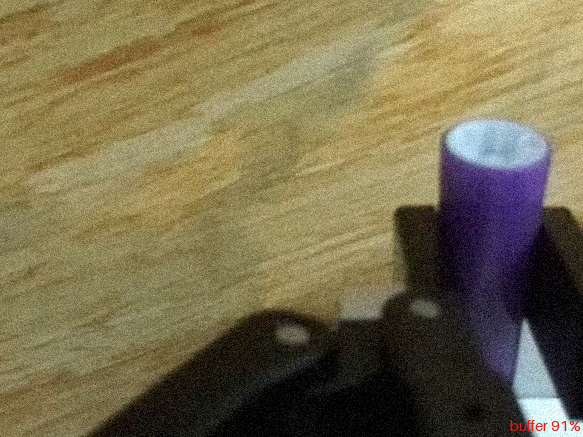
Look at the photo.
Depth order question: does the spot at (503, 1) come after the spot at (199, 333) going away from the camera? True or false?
false
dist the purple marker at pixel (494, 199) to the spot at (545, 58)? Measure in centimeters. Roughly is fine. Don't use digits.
fifteen centimetres
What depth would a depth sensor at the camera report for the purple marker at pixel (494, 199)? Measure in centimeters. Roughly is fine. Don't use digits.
fifteen centimetres
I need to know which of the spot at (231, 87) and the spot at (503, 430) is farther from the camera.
the spot at (231, 87)
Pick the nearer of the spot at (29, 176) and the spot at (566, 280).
the spot at (566, 280)
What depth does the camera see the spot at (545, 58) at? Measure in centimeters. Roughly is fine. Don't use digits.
twenty-nine centimetres
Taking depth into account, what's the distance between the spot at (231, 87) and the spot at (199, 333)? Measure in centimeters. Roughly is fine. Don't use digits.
ten centimetres
